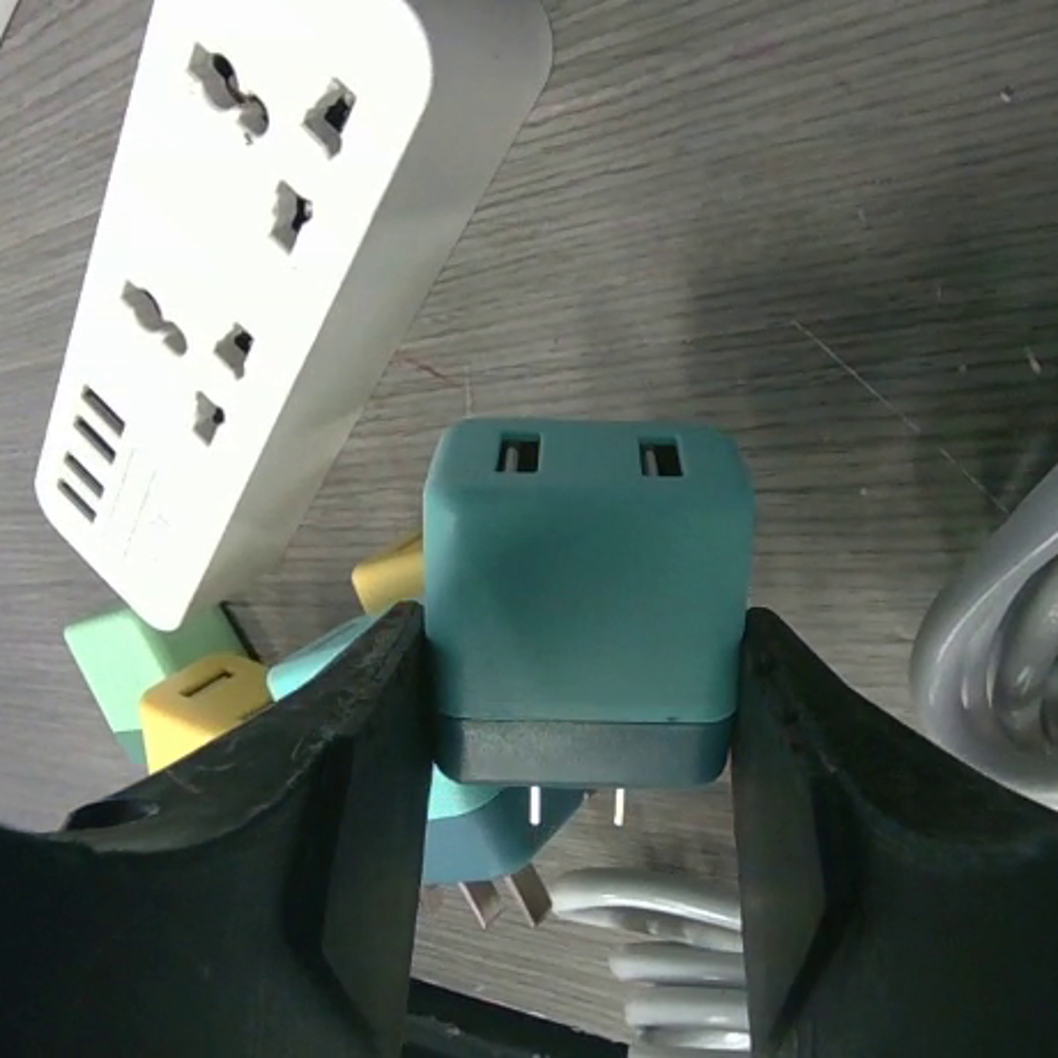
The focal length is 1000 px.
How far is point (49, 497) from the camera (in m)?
0.227
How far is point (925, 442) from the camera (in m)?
0.152
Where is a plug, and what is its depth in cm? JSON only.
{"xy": [587, 516], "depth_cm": 11.8}
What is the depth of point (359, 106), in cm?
14.0
